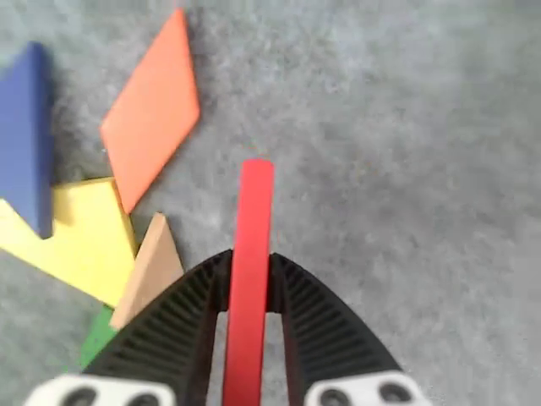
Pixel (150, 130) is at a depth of 13.9 cm.
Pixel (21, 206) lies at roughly 13.9 cm from the camera.
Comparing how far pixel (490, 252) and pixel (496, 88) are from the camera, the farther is pixel (490, 252).
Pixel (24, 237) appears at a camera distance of 15.0 cm.
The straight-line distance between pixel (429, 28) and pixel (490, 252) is 10.3 cm.
